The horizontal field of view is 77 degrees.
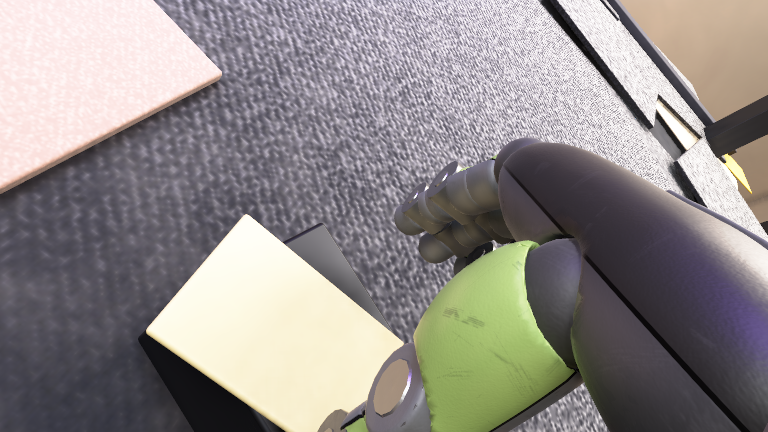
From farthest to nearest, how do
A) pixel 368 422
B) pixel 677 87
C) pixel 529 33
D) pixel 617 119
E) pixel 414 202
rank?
pixel 677 87
pixel 617 119
pixel 529 33
pixel 414 202
pixel 368 422

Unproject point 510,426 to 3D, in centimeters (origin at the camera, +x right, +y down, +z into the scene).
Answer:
(2.5, 4.1, 9.4)

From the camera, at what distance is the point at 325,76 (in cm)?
36.3

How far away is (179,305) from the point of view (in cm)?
16.1

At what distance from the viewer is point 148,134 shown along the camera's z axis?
0.826 feet

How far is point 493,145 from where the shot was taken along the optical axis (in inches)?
18.85

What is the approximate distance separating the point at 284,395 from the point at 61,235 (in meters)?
0.122

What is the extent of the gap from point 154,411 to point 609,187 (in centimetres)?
19.5

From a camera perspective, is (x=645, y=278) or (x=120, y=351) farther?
(x=120, y=351)

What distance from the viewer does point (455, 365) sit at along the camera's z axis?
91 mm

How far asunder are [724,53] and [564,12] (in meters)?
1.398

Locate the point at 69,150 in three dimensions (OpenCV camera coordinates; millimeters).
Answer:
(-141, -29, 216)

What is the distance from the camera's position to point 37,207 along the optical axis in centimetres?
20.5

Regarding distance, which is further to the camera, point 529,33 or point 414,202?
point 529,33

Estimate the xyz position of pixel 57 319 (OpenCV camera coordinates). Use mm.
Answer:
(-131, 41, 192)

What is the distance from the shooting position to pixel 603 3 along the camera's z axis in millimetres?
1014

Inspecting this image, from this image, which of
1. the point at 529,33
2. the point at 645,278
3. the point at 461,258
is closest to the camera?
the point at 645,278

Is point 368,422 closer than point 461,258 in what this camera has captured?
Yes

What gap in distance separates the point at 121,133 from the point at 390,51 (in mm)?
261

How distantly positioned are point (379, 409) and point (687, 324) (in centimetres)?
6.6

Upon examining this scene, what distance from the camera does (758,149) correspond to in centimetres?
196.3

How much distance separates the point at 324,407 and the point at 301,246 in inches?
2.60

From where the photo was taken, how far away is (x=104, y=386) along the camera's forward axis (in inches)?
7.56
